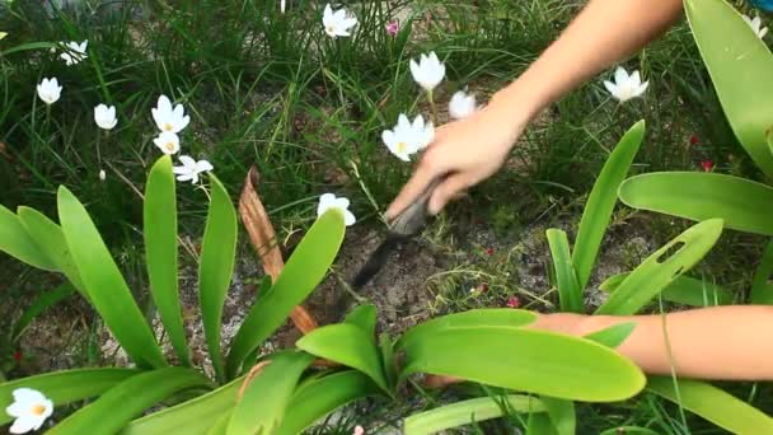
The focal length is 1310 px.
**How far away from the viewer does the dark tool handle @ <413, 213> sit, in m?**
1.454 metres

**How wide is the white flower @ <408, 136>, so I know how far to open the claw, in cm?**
5.8 centimetres

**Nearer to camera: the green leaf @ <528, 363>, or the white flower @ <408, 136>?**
The green leaf

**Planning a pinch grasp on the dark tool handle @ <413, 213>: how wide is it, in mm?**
24 millimetres

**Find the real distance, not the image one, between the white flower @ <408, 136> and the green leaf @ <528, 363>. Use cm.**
33.7 centimetres

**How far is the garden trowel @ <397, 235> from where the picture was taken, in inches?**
59.2 inches

